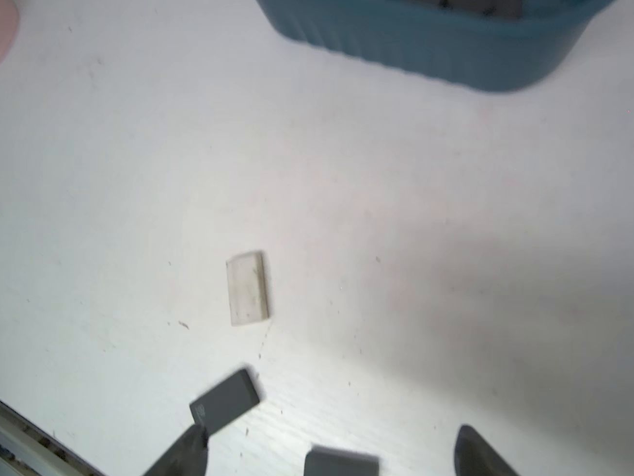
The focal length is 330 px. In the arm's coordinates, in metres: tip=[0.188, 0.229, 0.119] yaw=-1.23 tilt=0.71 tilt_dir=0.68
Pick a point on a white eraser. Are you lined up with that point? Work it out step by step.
White eraser: at (247, 288)
Spot straight below the gripper: (377, 383)
Offset right in the picture ≈ -0.086 m
Offset up in the picture ≈ 0.056 m
Picture right, in the arm's axes = (cos(yaw), sin(yaw)) = (cos(-1.23), sin(-1.23)) = (0.334, -0.942)
Picture up, in the arm's axes = (-sin(yaw), cos(yaw)) = (0.942, 0.334)
Move = offset right · picture right + offset up · picture up = -0.086 · (0.334, -0.942) + 0.056 · (0.942, 0.334) = (0.024, 0.100) m
Target = tip + move = (0.188, 0.229) + (0.024, 0.100) = (0.212, 0.329) m
Length of the move = √(0.024² + 0.100²) = 0.103 m
Lined up (within 0.02 m)? 0.103 ≥ 0.02, so no
